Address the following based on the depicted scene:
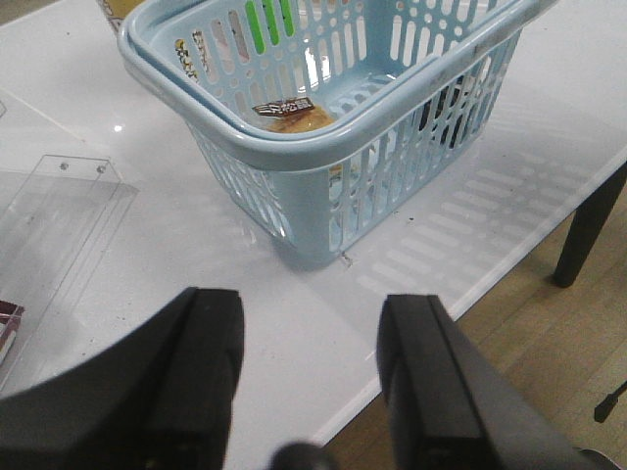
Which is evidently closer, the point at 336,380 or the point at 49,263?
the point at 336,380

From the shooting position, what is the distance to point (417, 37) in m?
0.520

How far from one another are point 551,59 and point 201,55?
418 millimetres

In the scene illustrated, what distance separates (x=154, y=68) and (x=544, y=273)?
1213 mm

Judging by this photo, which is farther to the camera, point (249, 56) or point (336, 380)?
point (249, 56)

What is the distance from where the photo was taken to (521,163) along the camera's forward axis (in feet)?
1.605

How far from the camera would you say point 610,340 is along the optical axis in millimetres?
1153

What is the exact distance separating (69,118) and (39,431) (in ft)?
2.036

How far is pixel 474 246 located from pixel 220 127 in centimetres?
26.2

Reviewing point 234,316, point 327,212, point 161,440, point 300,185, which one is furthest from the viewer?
point 327,212

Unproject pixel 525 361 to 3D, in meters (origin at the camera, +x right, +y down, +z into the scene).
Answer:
(0.499, 0.351, 1.143)

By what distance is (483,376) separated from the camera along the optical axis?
0.274ft

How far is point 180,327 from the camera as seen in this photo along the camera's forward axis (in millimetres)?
97

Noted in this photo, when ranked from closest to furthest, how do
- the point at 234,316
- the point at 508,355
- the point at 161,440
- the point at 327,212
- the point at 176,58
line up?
the point at 161,440 < the point at 234,316 < the point at 327,212 < the point at 176,58 < the point at 508,355

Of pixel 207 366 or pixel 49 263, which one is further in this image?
pixel 49 263

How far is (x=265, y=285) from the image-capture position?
43.1 cm

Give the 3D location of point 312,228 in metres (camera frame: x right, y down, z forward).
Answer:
(-0.002, 0.012, 0.372)

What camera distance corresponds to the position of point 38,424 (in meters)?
0.063

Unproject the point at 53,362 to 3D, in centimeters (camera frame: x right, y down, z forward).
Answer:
(-21.8, 12.5, 40.4)

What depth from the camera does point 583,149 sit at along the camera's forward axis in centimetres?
49.3

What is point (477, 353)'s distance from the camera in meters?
0.090

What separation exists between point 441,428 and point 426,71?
265mm

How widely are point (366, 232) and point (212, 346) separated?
36.2 cm
